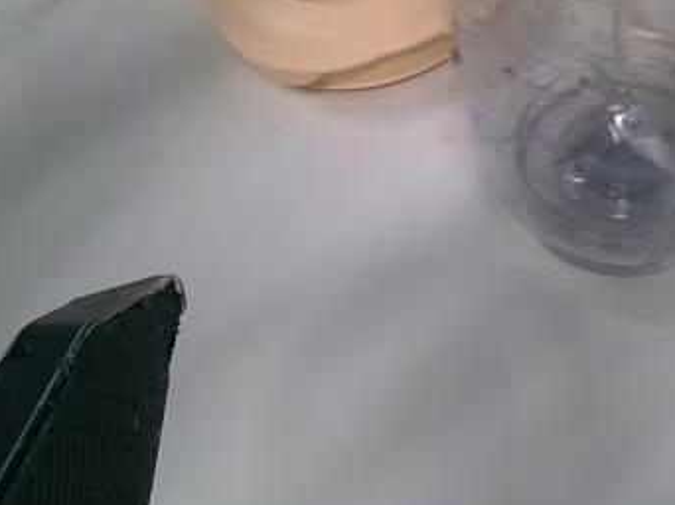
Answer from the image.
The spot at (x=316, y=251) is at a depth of 270 millimeters.
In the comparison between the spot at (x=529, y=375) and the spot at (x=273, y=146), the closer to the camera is the spot at (x=529, y=375).
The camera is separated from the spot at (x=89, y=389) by 74 millimeters.
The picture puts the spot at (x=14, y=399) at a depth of 67 millimeters.
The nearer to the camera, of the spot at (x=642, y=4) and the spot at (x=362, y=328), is the spot at (x=642, y=4).
